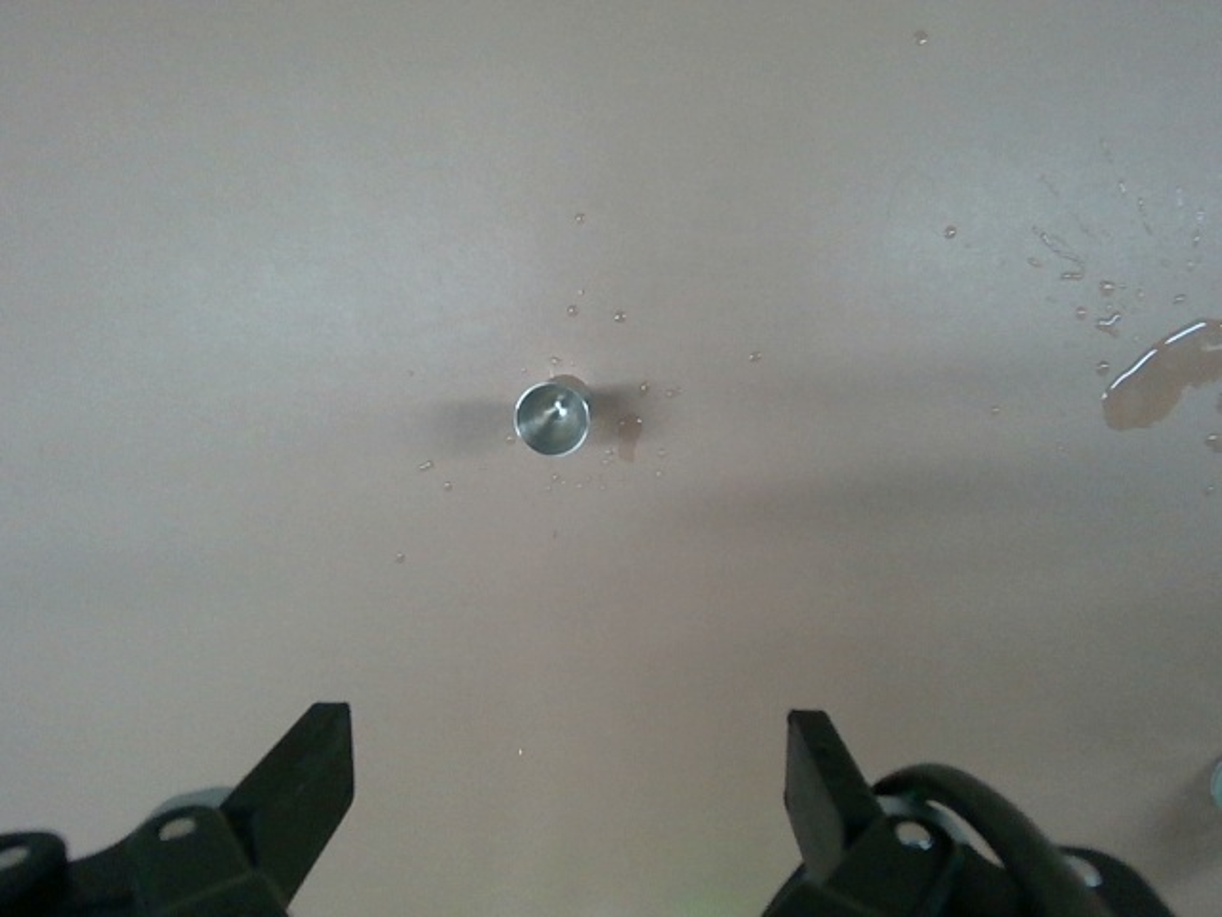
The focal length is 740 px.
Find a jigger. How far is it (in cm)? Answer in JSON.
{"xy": [550, 419], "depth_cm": 49.4}
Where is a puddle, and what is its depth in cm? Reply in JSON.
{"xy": [1156, 373], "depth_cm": 59.0}
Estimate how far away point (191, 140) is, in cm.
55.4
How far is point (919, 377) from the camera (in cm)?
59.0
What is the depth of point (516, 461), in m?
0.60
